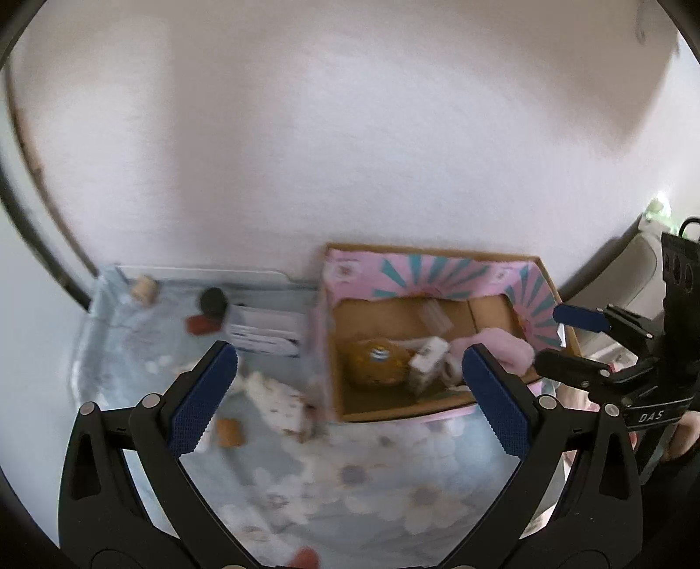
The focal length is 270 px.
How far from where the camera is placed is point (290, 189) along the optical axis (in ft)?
0.76

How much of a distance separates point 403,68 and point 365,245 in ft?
0.61

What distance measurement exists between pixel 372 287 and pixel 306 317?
0.09m

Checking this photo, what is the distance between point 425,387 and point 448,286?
5.42 inches

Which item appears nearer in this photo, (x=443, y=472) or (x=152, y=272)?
(x=443, y=472)

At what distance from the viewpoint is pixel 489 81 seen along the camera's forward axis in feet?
0.50

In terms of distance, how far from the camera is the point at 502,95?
0.526 ft

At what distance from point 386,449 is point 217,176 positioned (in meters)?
0.32

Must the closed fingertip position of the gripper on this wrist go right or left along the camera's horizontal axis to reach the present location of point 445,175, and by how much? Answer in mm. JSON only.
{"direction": "right", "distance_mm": 91}

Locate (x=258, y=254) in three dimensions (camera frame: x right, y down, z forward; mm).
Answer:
(-105, -27, 298)

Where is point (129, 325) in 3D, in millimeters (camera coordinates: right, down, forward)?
(-299, 66, 272)

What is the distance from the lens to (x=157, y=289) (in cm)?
31.0

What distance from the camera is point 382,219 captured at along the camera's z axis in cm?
27.2

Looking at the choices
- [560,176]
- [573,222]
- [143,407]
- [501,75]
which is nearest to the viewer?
[143,407]

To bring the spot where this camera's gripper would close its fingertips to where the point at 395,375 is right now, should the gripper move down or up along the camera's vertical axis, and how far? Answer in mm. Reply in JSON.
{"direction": "down", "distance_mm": 74}

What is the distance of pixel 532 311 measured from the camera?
0.33 meters

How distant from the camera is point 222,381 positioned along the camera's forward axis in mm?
91

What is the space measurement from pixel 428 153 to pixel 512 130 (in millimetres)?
89

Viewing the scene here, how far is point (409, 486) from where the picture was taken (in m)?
0.22

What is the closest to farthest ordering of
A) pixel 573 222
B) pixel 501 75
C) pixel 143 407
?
1. pixel 143 407
2. pixel 501 75
3. pixel 573 222

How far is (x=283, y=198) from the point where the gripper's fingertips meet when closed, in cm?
16.7

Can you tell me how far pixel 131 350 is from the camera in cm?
25.5

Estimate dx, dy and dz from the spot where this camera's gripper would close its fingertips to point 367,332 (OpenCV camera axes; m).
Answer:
(0.023, 0.032, 0.194)

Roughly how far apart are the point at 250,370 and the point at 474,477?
0.30 m

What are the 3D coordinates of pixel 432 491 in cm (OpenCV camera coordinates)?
(9.2, 23.5, 21.6)

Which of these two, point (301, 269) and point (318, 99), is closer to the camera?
point (318, 99)
